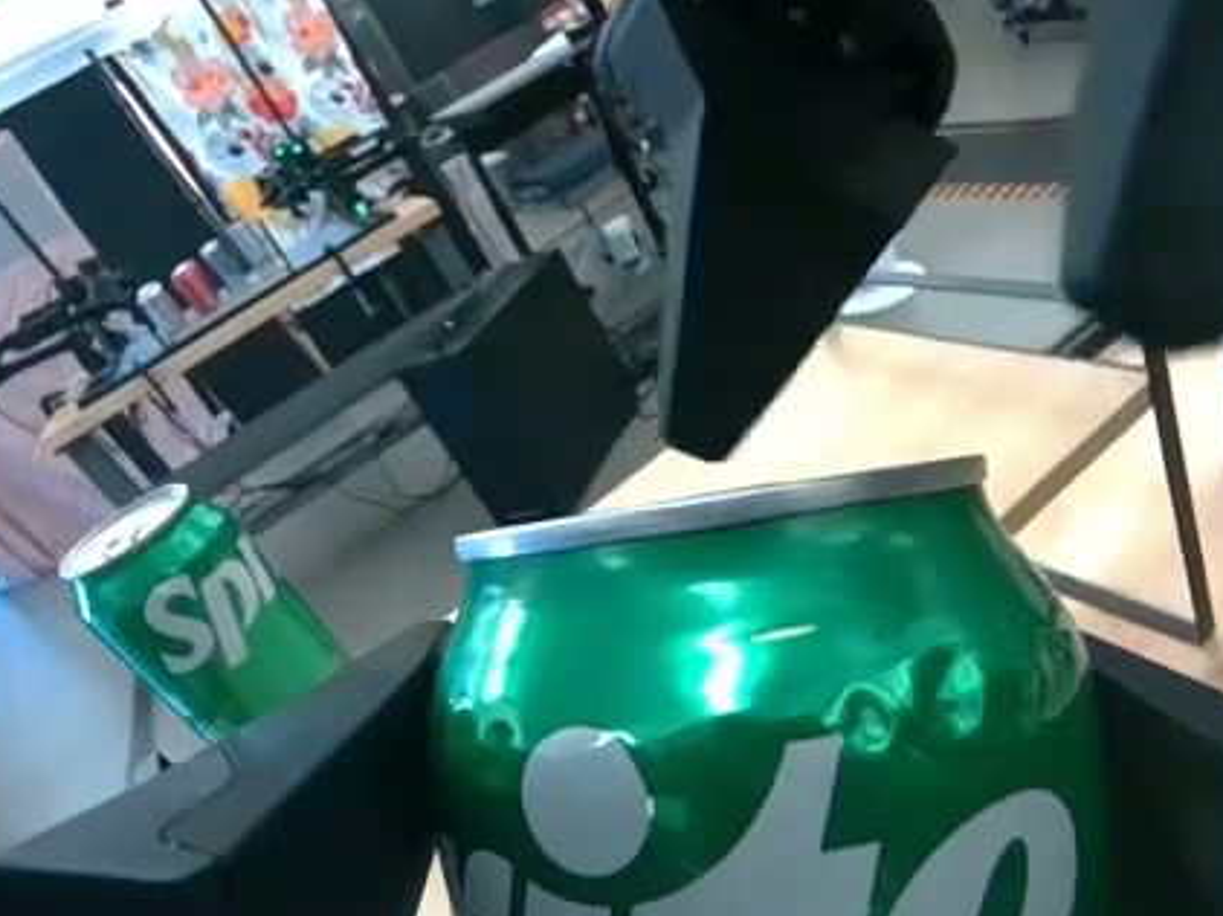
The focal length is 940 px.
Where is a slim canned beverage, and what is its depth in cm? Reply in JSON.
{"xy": [769, 755], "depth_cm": 7.0}
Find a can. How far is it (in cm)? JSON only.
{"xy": [184, 598], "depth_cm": 34.7}
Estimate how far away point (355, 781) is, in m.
0.076
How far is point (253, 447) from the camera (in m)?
2.708
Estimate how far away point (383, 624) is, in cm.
256.4
